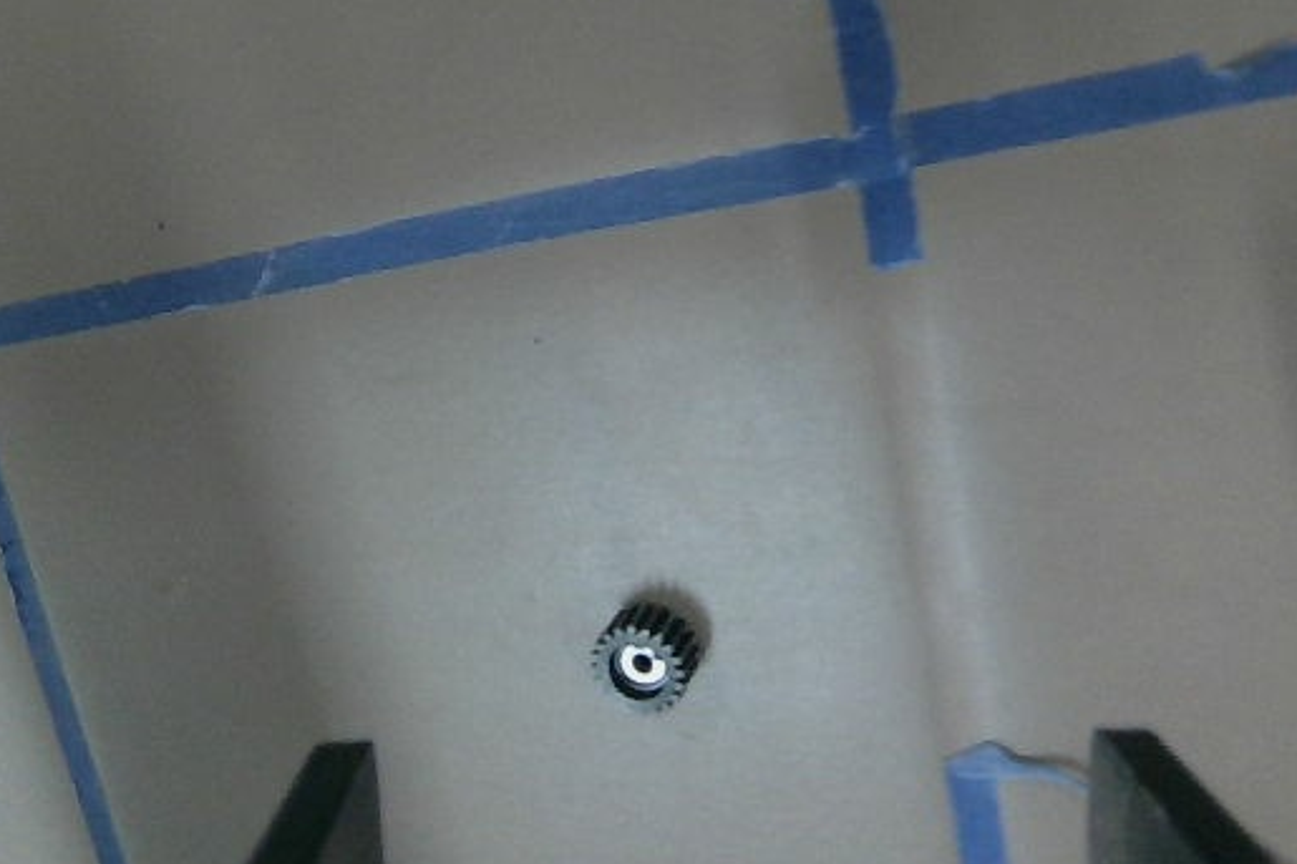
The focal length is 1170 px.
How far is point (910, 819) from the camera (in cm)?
25.0
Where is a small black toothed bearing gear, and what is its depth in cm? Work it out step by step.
Pixel: (648, 653)
Edges: (610, 626), (686, 684)
Size in the image = √((686 − 610)² + (684 − 626)²) = 96 px
Real size ≈ 2.0 cm
Distance = focal length × real size / size in the image = 1170 × 2.0 / 96 = 24.4 cm
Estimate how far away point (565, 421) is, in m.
0.252
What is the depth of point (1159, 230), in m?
0.207
